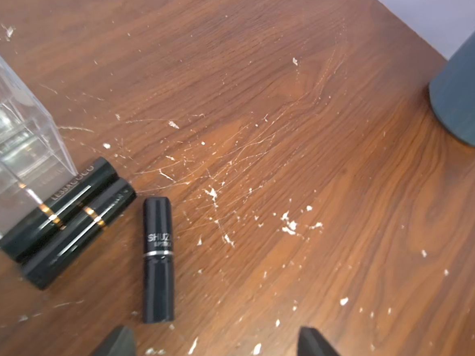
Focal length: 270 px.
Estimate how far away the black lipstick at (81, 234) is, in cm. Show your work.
Physical span ≈ 1.9 cm
Edges: (69, 222), (90, 243)
Apparent span = sqrt((90 - 69)^2 + (243 - 222)^2) = 30 px
Depth = focal length * physical span / apparent span = 270 * 1.9 / 30 = 17.1 cm
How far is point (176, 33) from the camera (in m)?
0.288
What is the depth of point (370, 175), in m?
0.275
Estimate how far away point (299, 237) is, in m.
0.228
